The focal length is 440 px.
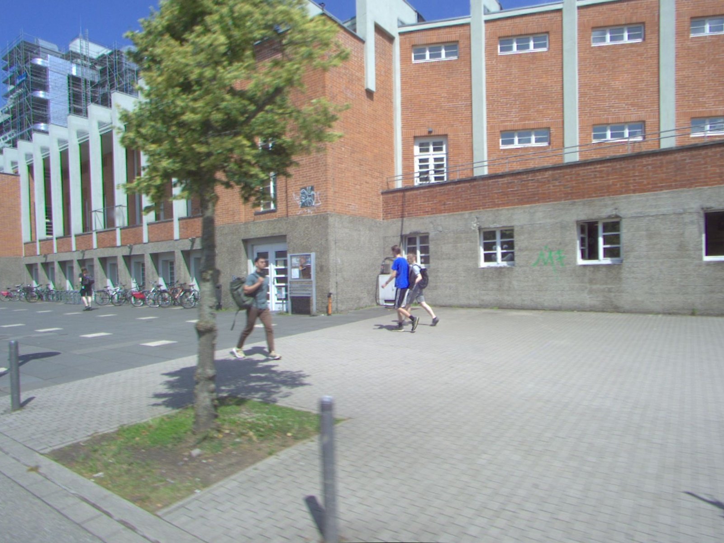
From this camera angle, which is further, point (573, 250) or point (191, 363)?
point (573, 250)

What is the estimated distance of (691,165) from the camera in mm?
10549

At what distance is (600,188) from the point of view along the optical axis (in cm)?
1180

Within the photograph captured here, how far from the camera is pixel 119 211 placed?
1040 inches

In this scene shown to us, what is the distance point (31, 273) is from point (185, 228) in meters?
21.0

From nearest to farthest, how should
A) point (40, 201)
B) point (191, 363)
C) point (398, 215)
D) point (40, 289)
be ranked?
point (191, 363) → point (398, 215) → point (40, 289) → point (40, 201)

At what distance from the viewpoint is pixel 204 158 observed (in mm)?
4000

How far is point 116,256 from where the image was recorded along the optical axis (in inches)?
1096

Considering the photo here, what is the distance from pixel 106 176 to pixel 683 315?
35224mm

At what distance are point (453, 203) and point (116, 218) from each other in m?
26.8

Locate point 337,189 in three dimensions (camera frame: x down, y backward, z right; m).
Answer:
(-2.51, -14.35, -0.74)

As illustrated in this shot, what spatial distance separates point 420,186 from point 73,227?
83.4 ft

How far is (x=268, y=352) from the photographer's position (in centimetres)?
803

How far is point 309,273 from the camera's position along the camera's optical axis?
13.8 metres

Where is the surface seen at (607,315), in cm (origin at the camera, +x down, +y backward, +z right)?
(109, -1115, 638)

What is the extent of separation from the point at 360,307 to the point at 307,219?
10.9ft

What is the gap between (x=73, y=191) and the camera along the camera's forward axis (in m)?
30.2

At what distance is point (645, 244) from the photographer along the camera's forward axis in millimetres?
11123

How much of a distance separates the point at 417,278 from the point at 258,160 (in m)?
6.04

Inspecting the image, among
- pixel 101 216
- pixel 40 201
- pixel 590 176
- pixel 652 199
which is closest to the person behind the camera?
pixel 652 199

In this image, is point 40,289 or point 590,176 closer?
point 590,176

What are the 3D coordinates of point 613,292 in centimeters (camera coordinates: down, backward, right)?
(53, -1163, 684)

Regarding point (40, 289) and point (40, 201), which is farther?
point (40, 201)
